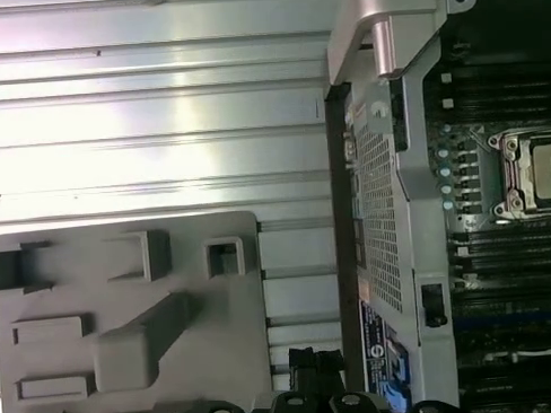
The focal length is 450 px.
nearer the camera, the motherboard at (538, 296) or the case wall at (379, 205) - the case wall
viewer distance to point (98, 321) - 14 inches
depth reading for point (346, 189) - 14 inches
